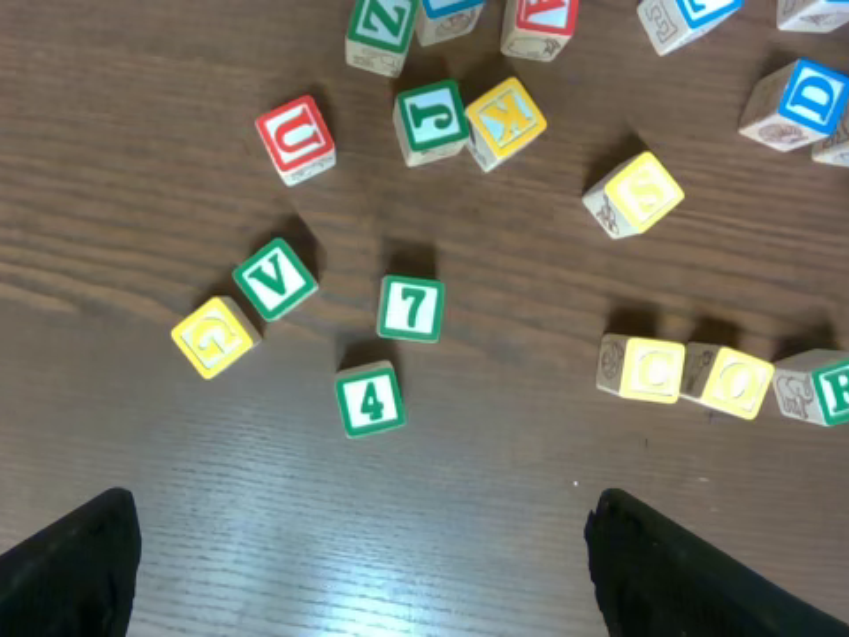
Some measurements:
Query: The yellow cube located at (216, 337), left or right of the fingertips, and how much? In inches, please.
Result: Left 2.7 inches.
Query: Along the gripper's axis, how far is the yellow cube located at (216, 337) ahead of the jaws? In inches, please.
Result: 6.9 inches.
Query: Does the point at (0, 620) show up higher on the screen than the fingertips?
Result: No.
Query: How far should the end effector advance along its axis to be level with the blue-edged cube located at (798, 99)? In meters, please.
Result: 0.229 meters.
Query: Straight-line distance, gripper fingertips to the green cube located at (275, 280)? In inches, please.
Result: 7.7 inches.
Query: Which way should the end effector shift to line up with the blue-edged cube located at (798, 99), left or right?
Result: Right.
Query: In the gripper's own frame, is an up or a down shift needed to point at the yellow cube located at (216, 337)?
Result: Down.
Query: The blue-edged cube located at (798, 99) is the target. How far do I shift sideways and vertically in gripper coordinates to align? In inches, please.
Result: Right 8.5 inches, up 1.8 inches.
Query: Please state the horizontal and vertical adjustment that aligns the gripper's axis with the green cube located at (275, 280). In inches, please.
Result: Left 1.6 inches, down 1.3 inches.
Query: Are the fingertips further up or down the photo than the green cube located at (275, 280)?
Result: Down.
